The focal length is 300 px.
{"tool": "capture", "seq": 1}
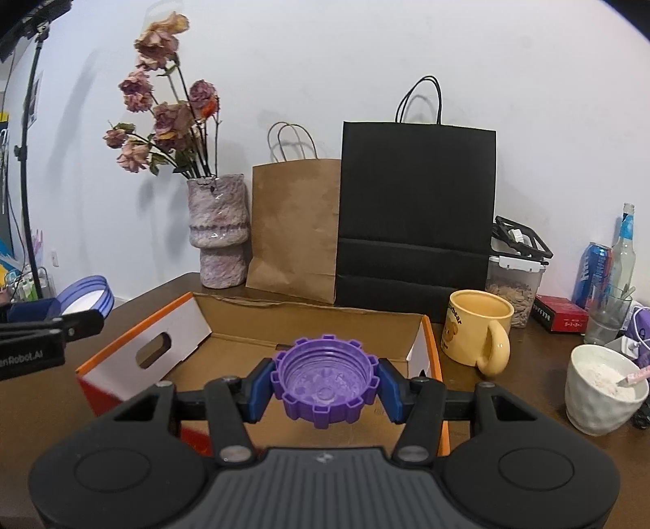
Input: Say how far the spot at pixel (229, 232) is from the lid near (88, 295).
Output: approx. 40 cm
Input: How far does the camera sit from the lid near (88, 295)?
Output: approx. 20 cm
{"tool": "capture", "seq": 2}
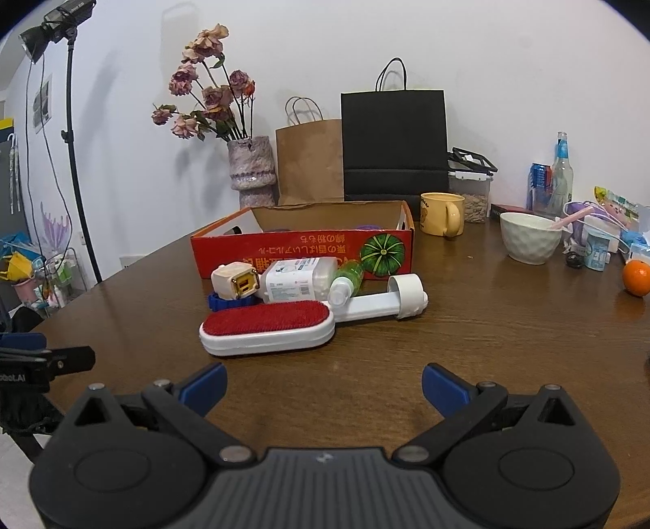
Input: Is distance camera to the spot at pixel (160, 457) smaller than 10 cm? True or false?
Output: true
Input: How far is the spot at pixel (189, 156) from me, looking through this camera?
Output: approx. 91 cm
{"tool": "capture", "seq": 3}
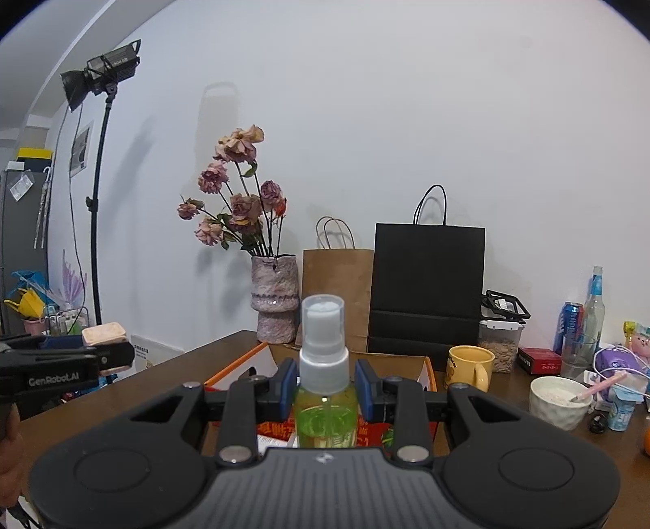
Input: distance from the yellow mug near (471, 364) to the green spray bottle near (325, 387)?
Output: approx. 46 cm
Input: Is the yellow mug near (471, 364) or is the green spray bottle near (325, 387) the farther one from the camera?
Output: the yellow mug
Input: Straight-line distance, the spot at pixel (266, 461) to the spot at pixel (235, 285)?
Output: approx. 96 cm
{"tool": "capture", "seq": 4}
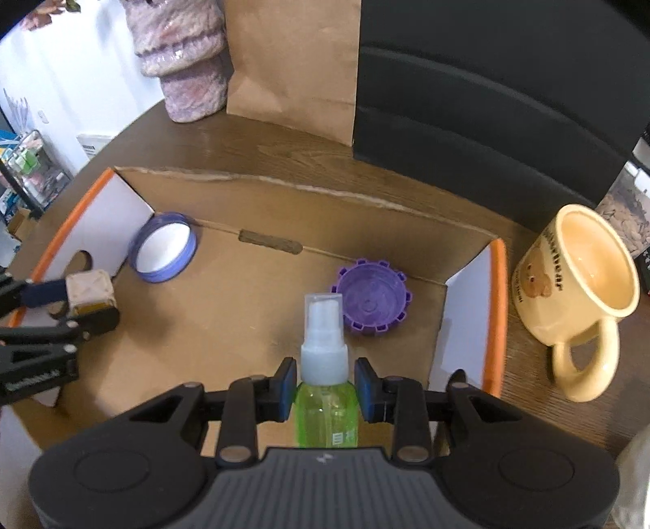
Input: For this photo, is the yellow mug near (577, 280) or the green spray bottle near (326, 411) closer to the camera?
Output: the green spray bottle
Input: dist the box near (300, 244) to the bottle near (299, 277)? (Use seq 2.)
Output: approx. 8 cm
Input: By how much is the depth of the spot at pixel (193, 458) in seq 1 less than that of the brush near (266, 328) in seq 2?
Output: 22 cm
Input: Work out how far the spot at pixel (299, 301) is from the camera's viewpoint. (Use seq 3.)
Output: approx. 84 cm
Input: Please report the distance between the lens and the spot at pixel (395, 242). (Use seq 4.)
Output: approx. 20 cm
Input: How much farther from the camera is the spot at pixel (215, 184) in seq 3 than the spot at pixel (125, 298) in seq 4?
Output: 51 cm
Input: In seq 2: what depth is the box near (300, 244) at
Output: approx. 40 cm
